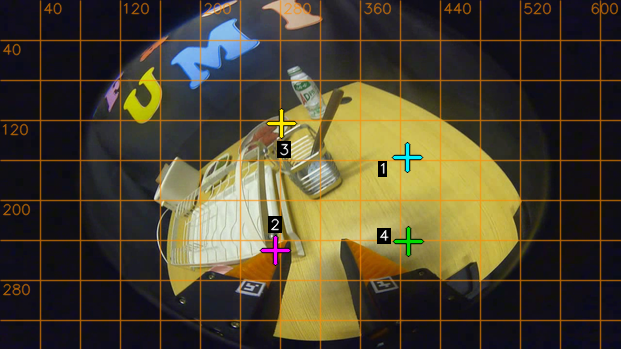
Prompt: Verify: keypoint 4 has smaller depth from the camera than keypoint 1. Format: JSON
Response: {"result": true}

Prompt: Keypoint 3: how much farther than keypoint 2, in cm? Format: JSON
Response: {"result_cm": 39.2}

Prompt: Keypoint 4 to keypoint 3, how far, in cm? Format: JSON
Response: {"result_cm": 53.0}

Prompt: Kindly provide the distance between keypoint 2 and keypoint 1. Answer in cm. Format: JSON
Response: {"result_cm": 26.3}

